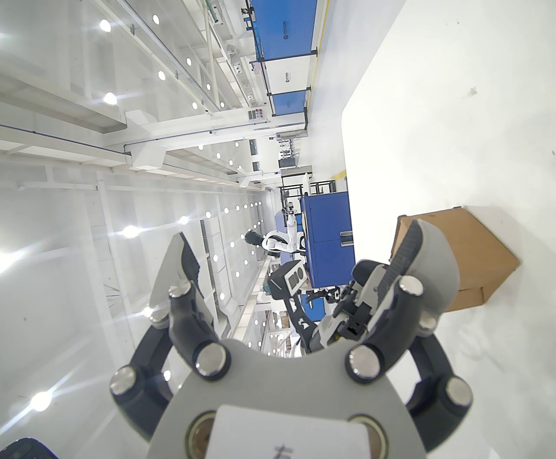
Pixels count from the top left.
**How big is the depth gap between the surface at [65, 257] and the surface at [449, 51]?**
The surface at [65, 257] sits 8.0 feet further back.

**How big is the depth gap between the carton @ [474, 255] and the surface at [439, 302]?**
The carton @ [474, 255] sits 0.4 feet further back.

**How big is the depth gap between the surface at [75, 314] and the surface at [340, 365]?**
The surface at [75, 314] sits 8.6 feet further back.

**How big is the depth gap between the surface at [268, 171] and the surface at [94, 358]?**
The surface at [268, 171] sits 10.0 feet further back.

